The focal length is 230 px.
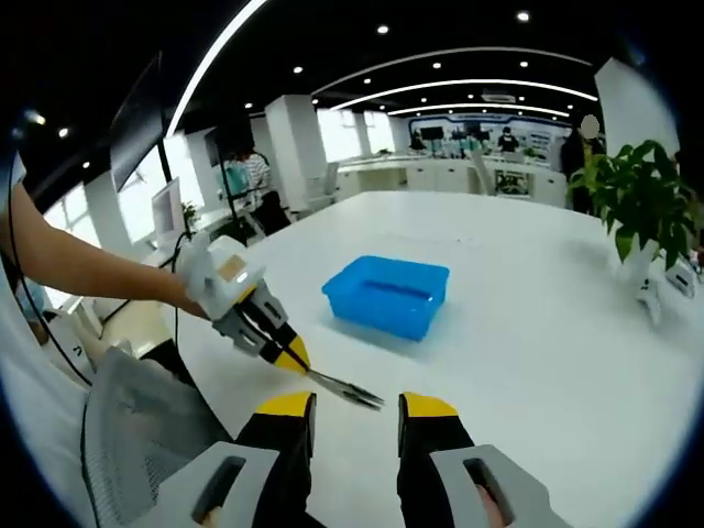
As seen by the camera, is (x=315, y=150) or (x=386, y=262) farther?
(x=315, y=150)

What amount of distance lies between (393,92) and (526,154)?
3230 mm

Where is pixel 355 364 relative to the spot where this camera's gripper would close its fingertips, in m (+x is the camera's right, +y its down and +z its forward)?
(-0.003, 0.045, 0.161)

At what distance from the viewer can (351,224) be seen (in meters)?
0.781

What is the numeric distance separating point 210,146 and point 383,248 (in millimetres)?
1901

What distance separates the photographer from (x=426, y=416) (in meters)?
0.077

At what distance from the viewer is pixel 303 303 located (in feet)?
1.405

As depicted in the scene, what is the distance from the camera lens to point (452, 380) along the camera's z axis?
237 millimetres

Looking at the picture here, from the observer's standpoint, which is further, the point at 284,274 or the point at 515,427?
the point at 284,274

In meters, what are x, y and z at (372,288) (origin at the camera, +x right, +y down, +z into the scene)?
(0.032, 0.013, 0.421)

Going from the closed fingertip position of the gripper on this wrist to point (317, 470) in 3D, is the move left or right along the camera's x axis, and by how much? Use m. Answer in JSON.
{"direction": "left", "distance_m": 0.041}

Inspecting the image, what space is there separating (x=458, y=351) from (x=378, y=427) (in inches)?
5.47

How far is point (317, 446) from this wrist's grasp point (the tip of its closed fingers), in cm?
13.7

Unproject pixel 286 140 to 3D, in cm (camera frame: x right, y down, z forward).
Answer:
(-122.6, -254.2, 350.9)

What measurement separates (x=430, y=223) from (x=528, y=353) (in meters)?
0.510

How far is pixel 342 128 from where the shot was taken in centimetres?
500.8

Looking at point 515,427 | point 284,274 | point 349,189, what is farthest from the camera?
point 349,189

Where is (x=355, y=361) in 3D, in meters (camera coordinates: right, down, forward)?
(0.001, 0.104, 0.292)

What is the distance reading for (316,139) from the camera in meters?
3.819

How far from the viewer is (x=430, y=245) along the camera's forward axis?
53.9 cm

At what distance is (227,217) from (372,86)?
4311 mm

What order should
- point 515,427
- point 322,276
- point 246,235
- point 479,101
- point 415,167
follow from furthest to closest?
point 479,101
point 415,167
point 246,235
point 322,276
point 515,427

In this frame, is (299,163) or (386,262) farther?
(299,163)

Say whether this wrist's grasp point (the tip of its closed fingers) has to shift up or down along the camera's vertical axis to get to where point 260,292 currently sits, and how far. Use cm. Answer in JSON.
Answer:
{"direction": "up", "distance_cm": 5.0}

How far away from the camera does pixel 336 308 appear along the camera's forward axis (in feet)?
1.193

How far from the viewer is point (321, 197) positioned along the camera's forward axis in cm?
241.0

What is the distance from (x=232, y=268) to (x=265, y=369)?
0.572 feet
